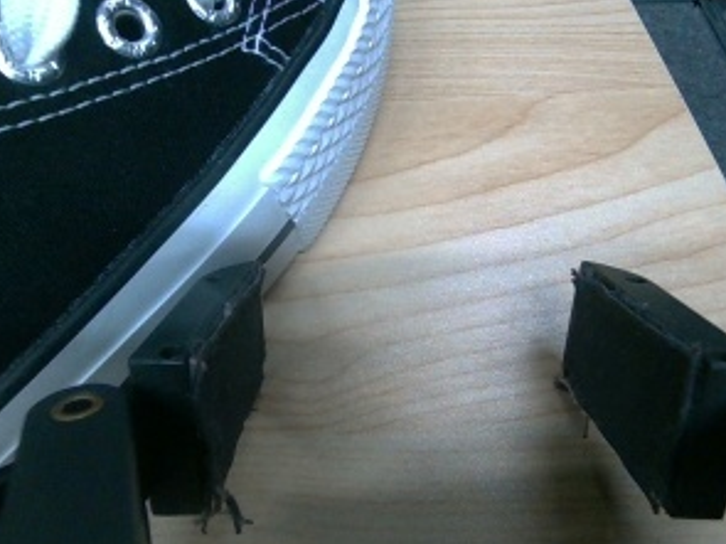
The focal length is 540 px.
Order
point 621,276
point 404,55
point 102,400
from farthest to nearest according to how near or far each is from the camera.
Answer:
point 404,55, point 621,276, point 102,400

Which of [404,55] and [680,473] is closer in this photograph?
[680,473]

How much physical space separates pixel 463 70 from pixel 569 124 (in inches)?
1.30

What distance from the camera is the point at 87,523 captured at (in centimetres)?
4.6

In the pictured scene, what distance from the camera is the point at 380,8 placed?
4.79 inches

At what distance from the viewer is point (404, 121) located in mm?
140

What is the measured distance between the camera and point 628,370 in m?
0.07

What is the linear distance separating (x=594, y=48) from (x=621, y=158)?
0.138 feet

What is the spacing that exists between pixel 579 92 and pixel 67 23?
123 mm

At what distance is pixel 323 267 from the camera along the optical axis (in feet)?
0.39

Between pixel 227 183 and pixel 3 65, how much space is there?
0.115ft

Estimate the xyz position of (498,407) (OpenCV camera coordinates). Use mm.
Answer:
(26, 26, 103)

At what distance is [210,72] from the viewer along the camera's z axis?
0.306 ft

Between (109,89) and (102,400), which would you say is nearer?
(102,400)

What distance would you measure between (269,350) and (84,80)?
0.06 m

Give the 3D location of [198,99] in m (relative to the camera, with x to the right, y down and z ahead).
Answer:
(-0.028, -0.029, 0.091)

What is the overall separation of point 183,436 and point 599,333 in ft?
0.20

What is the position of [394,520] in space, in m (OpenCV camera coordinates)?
(0.006, 0.044, 0.093)

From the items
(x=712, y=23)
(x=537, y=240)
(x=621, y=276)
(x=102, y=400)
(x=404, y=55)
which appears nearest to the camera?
(x=102, y=400)

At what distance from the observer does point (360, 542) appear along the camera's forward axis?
0.09m

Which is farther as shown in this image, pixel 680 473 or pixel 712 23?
pixel 712 23

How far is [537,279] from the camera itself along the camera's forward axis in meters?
0.12

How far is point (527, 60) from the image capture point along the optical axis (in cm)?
15.2
